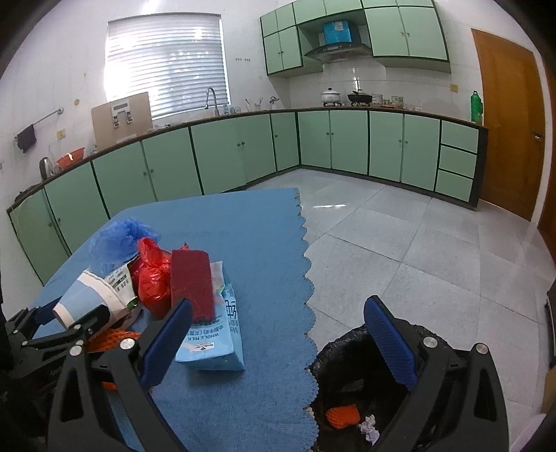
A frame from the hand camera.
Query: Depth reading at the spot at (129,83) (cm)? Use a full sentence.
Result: In camera coordinates, the spot at (129,83) has a depth of 124.5cm.
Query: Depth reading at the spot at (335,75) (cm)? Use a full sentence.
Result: In camera coordinates, the spot at (335,75) has a depth of 205.2cm.
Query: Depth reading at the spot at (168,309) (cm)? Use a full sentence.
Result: In camera coordinates, the spot at (168,309) has a depth of 18.5cm.
